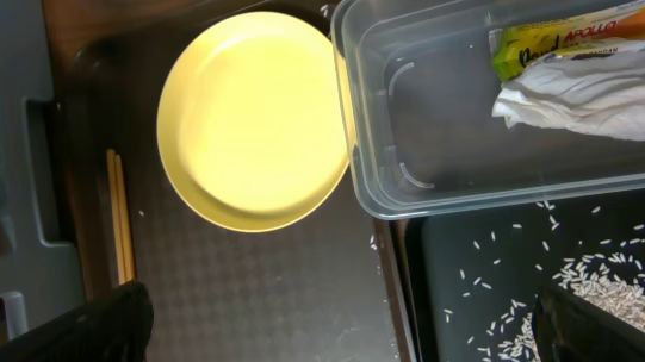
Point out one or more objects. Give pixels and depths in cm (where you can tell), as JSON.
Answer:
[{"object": "clear tub", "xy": [371, 105]}, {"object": "wrapper", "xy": [603, 33], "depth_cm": 24.9}, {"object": "plate", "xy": [255, 118], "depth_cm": 34.7}]

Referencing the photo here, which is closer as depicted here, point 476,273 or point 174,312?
point 476,273

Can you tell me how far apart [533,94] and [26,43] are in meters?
0.480

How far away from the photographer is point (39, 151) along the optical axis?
39.9 centimetres

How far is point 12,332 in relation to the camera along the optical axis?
34.9 cm

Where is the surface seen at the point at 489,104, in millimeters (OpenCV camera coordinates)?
(126, -58, 285)

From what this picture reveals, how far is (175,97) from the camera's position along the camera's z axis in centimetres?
35.8

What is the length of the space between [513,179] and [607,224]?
71mm

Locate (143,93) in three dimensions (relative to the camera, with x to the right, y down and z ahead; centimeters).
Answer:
(-17.5, -8.6, 38.5)

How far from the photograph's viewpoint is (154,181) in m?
0.380

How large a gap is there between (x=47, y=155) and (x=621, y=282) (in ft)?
1.725

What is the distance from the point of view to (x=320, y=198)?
31.7 centimetres

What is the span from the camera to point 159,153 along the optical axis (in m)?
0.379

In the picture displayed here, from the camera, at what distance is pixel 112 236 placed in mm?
393

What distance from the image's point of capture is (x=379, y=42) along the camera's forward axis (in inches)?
11.81

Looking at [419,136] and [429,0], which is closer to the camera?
[429,0]

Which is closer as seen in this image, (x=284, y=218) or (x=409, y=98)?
(x=409, y=98)

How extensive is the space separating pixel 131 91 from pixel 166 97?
0.199ft
